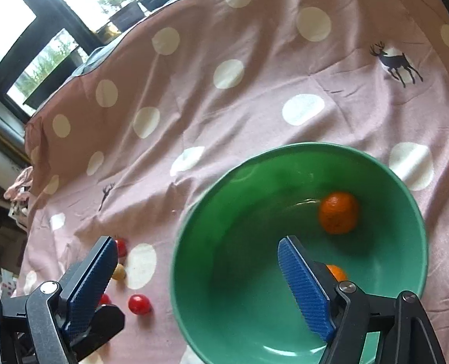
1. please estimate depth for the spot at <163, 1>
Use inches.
36.1
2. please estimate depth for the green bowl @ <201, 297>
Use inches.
8.1
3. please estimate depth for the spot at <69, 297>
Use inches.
2.5
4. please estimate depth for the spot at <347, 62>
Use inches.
13.3
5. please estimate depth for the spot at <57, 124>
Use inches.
21.9
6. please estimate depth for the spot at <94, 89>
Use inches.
20.0
